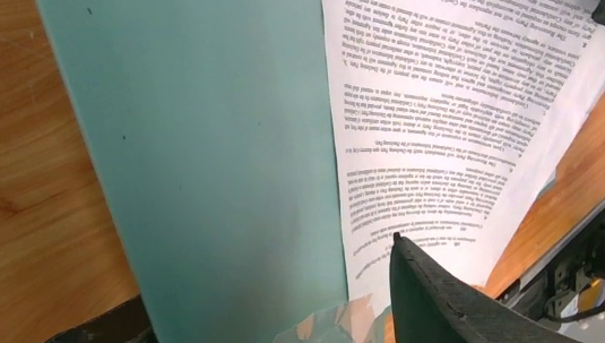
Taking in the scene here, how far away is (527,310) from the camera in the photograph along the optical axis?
0.504m

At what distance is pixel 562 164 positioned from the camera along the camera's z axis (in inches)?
19.10

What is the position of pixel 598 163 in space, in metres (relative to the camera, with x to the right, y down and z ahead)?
(0.338, -0.009, 0.542)

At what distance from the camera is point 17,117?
7.69 inches

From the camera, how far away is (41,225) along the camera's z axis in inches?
8.17

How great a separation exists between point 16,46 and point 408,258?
0.168 metres

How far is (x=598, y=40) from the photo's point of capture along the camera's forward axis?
290mm

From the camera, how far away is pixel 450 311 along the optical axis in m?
0.086

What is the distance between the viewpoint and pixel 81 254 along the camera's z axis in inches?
8.65

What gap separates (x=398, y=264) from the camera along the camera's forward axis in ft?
0.417

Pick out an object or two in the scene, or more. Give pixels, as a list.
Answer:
- cover (205,114)

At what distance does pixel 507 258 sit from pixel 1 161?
0.414 meters

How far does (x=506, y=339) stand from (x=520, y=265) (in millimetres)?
449

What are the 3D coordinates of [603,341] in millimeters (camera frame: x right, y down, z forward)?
(425, 240, 663)
